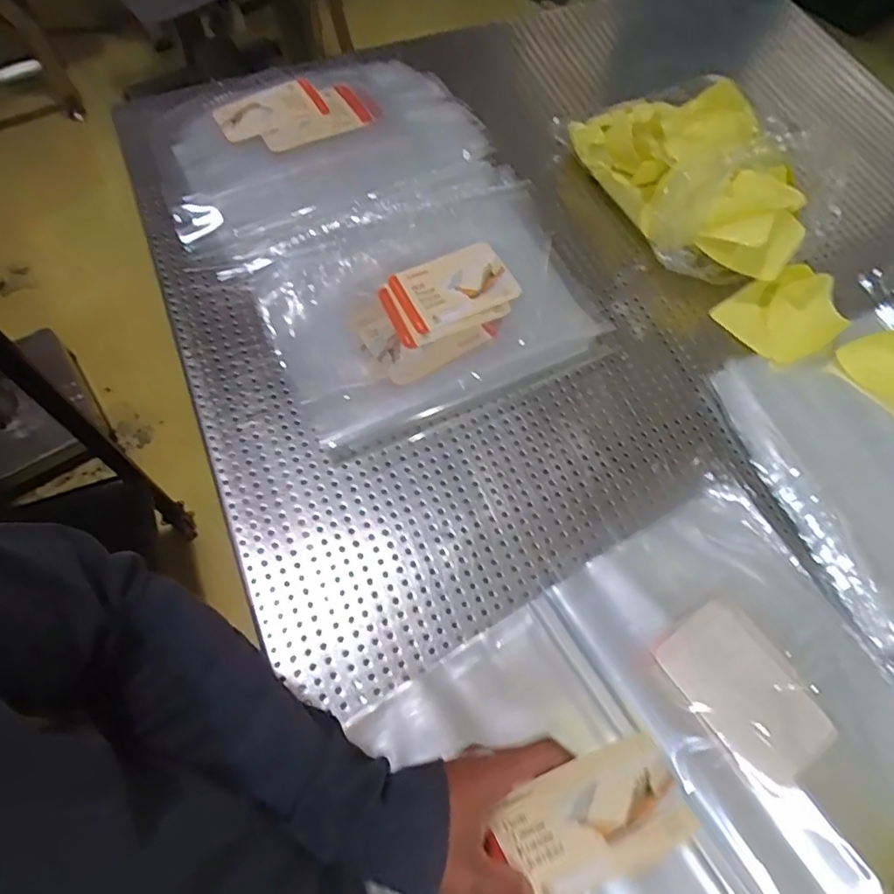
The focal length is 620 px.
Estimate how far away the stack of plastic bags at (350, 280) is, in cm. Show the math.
Edge pixels: (283, 375), (559, 260)
Actual span: about 32.6 cm
Apparent span = sqrt((559 - 283)^2 + (375 - 260)^2) = 299 px
Depth = focal length * actual span / apparent span = 620 * 32.6 / 299 = 67.6 cm
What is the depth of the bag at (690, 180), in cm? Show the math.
Edge pixels: (576, 154), (848, 154)
Actual span: about 32.6 cm
Apparent span = 848 - 576 = 272 px
Depth = focal length * actual span / apparent span = 620 * 32.6 / 272 = 74.3 cm
